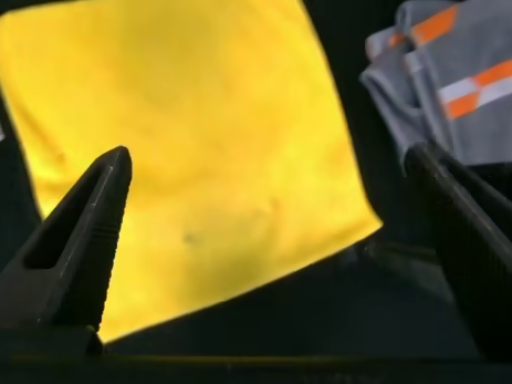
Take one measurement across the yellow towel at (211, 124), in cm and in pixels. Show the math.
Physical size ≈ 27.9 cm
Opposite edges: (32, 185), (334, 84)
Apparent size = √((334 − 32)² + (185 − 84)²) = 318 px
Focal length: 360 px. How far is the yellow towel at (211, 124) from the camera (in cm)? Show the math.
Depth = focal length × physical size ÷ apparent size = 360 × 27.9 ÷ 318 = 31.6 cm
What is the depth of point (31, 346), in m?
0.063
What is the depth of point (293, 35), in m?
0.330
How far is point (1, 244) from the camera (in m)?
0.263
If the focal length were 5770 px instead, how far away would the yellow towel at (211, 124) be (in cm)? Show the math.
Depth = focal length × physical size ÷ apparent size = 5770 × 27.9 ÷ 318 = 506.2 cm
